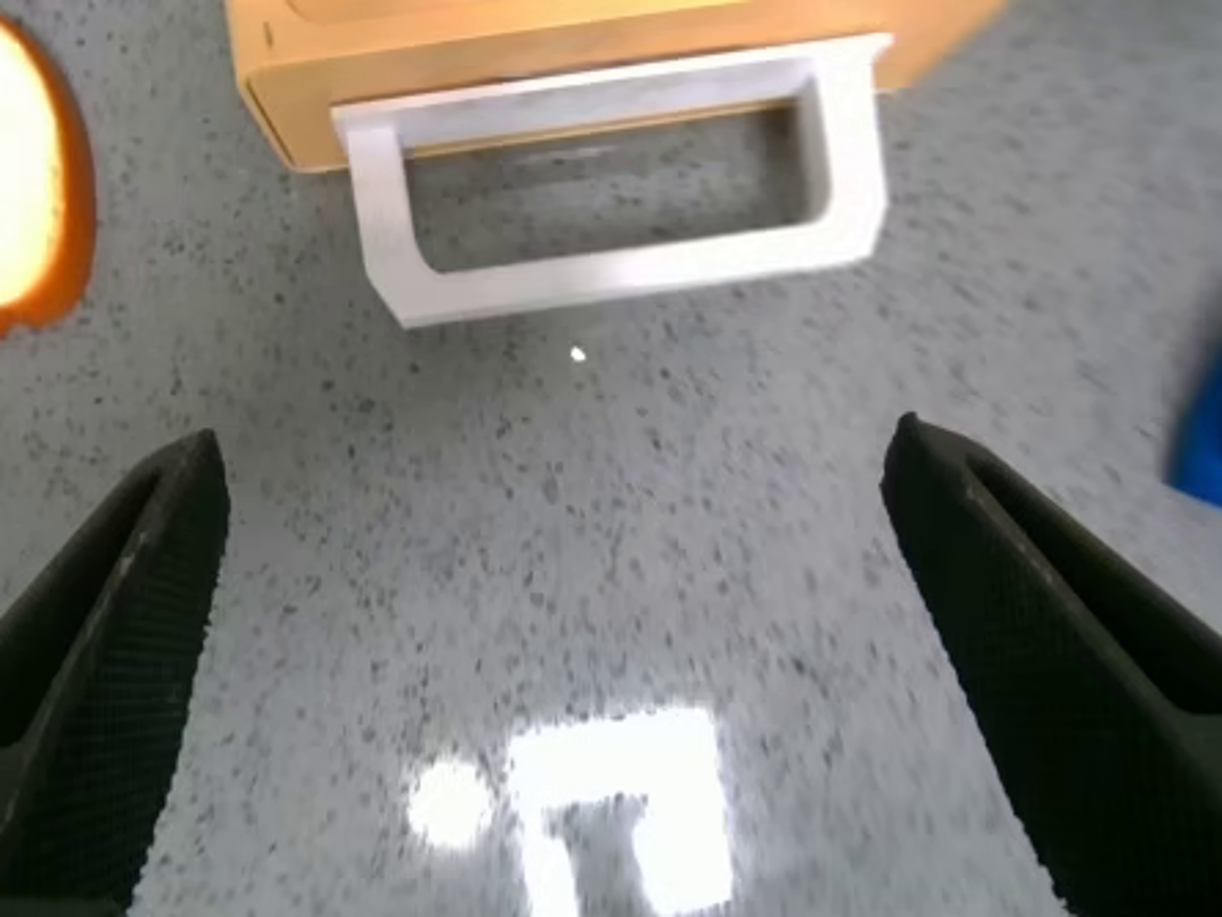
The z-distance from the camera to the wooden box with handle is 22 cm.
